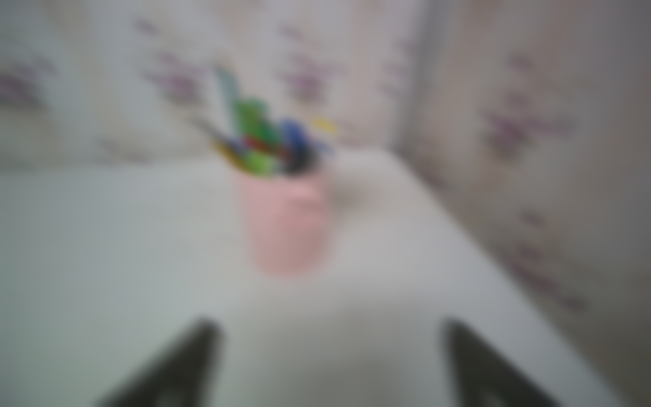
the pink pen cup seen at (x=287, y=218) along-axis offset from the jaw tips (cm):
11.2
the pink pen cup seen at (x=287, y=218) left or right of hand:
left
